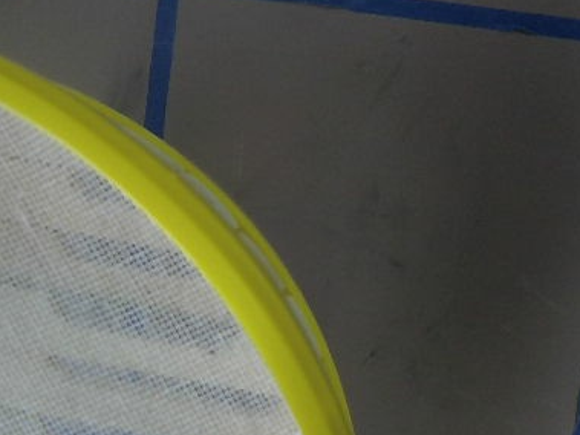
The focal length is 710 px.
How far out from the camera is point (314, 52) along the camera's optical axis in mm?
351

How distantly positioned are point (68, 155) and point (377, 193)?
0.730ft

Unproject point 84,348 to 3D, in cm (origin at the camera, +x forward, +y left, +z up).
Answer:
(15.5, 4.5, -2.9)

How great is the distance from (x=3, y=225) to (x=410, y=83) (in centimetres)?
23.9

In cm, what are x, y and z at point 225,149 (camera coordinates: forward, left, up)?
(35.5, 3.2, 3.3)

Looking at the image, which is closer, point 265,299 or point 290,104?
point 265,299

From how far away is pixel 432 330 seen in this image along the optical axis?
355 millimetres

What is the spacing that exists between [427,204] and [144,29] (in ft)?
0.534

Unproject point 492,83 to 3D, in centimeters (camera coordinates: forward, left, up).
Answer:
(34.8, -9.8, 6.5)

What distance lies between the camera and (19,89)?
121 millimetres

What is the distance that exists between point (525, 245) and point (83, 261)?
25.6 cm

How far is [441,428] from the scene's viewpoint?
357 millimetres

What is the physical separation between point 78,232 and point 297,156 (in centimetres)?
21.0

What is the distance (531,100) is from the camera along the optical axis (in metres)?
0.348

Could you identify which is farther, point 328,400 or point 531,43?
point 531,43

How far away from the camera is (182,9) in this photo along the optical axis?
0.352 metres

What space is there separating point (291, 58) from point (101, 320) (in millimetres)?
225

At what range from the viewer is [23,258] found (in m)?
0.155

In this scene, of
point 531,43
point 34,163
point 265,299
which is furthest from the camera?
point 531,43

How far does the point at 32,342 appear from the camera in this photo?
6.17 inches

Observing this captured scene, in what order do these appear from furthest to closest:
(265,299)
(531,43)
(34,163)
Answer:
(531,43), (34,163), (265,299)

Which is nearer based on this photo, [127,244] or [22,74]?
[22,74]

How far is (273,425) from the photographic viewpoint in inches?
5.85
